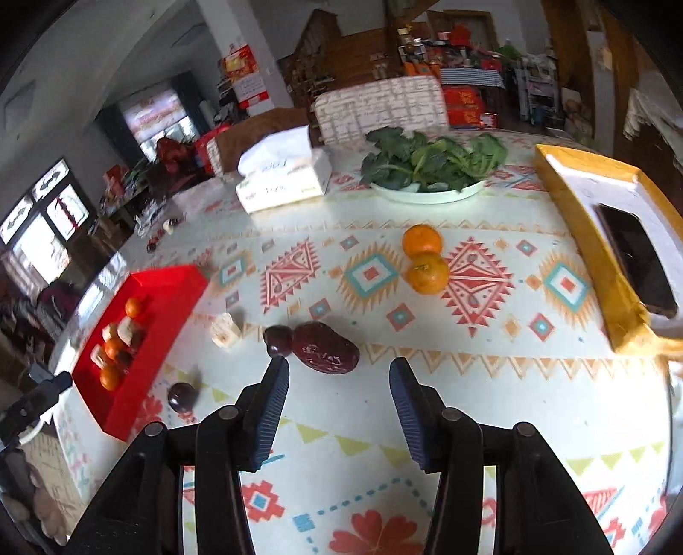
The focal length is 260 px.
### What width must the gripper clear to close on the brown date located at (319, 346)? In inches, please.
1.1 inches

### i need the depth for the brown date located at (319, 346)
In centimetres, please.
17.1 centimetres

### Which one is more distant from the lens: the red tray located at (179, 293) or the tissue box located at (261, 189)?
the tissue box

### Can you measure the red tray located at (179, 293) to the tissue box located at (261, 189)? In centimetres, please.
20.3 centimetres

